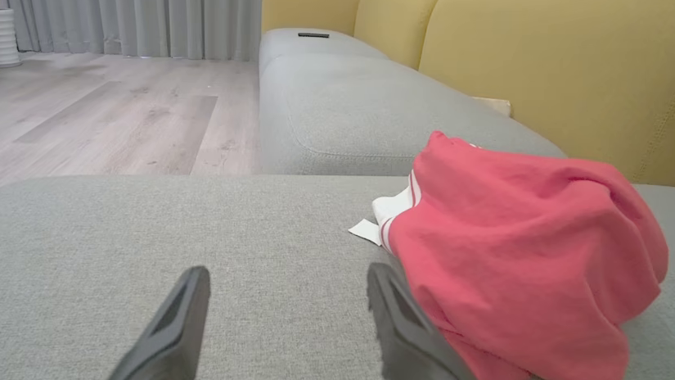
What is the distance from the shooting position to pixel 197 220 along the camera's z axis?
0.35 meters

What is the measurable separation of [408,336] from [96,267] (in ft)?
0.91

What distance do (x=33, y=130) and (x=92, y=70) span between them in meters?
1.43

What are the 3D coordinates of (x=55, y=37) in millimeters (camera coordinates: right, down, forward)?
(-2432, -1338, 3312)

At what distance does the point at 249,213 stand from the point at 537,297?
9.86 inches

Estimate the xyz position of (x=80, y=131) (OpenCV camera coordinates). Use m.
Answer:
(-1.103, -0.260, 1.632)

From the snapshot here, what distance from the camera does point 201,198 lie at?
39.8 cm

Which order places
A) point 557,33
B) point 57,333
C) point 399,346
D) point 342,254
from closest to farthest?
point 399,346, point 57,333, point 342,254, point 557,33

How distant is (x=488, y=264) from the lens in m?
0.22

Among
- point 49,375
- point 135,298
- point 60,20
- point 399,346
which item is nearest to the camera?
point 399,346

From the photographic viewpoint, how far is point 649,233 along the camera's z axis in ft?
0.79

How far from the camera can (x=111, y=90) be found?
2312 mm

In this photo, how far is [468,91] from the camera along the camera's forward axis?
4.416ft

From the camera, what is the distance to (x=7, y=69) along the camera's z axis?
102.18 inches

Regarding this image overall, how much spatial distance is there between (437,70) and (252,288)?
1459 mm

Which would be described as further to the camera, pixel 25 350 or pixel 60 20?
pixel 60 20

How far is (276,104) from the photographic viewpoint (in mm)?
1041

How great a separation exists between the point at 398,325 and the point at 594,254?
17.0cm

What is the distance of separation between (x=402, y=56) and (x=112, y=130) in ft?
4.31

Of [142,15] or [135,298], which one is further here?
[142,15]

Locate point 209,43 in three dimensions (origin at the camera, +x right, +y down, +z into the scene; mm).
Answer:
(-1141, -1292, 3602)

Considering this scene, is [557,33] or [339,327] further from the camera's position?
[557,33]

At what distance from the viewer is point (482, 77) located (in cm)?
127.0
